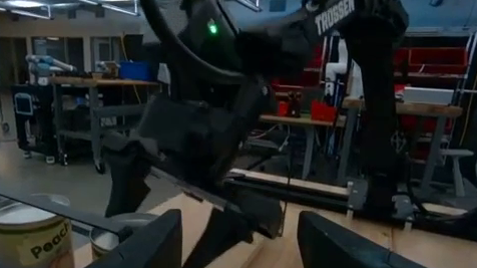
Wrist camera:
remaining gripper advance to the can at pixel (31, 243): 13.0 centimeters
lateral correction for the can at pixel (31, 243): left
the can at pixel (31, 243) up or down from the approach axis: down
